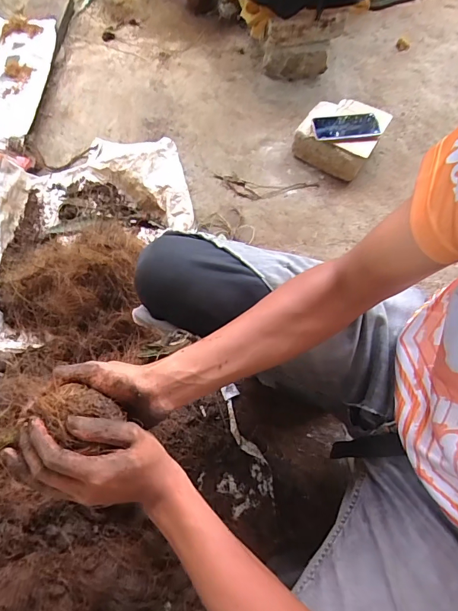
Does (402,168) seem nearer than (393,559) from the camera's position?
No

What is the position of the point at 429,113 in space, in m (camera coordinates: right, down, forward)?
(0.565, -0.542, 1.084)

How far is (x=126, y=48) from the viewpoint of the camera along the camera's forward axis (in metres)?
1.204

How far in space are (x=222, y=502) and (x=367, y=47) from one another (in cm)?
134.1

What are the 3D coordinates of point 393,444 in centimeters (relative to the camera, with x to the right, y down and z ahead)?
(19.7, 16.6, 45.9)

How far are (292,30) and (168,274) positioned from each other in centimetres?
92.1

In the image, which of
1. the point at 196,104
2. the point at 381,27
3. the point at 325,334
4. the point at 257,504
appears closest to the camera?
the point at 325,334

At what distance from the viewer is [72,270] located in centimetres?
76.0

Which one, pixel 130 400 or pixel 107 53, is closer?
pixel 130 400

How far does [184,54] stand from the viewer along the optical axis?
1163 millimetres

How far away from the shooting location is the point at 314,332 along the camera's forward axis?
1.403ft

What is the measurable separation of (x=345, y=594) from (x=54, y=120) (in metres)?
1.207

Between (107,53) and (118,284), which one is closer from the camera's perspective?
(118,284)

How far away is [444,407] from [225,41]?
4.110ft

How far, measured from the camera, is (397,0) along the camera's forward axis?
49.65 inches

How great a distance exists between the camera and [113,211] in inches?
37.22

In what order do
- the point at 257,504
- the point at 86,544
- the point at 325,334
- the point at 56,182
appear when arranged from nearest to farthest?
the point at 325,334, the point at 86,544, the point at 257,504, the point at 56,182

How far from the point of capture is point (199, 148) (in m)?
1.037

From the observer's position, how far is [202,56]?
116.6 centimetres

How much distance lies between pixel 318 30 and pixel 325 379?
3.338 ft

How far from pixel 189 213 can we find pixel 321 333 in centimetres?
60.2

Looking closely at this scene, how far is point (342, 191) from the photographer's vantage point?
99.0cm

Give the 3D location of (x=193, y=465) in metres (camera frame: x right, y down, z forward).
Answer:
(-0.066, 0.301, 0.722)
